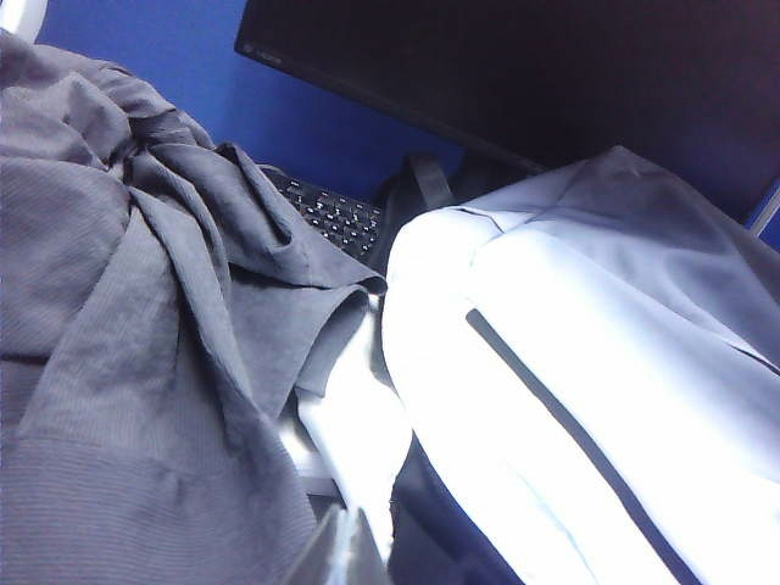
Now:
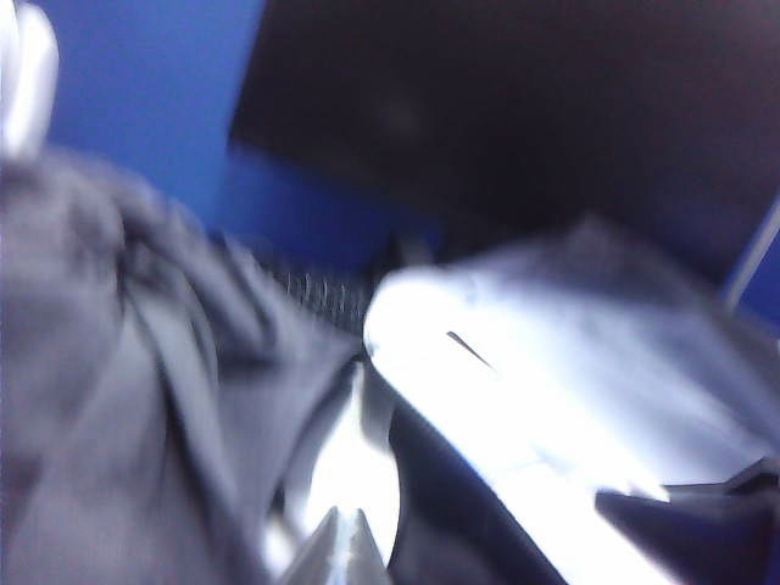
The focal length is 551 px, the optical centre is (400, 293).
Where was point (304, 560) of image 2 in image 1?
on the gripper
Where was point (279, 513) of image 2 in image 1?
[293, 417]
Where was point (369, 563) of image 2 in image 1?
on the gripper
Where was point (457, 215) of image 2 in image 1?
[480, 130]
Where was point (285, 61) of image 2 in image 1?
out of view
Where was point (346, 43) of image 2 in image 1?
out of view
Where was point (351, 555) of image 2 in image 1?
on the gripper
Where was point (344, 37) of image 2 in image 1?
out of view
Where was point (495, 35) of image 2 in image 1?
out of view
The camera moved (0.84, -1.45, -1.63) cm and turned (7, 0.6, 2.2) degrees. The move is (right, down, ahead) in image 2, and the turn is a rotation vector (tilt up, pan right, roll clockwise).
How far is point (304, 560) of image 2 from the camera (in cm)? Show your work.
Match in image 1: it moves with the camera, so can't triangulate
Depth by eye ≈ 8.1 cm
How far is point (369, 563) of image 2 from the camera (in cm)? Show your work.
Match in image 1: it moves with the camera, so can't triangulate
Depth by eye ≈ 8.0 cm
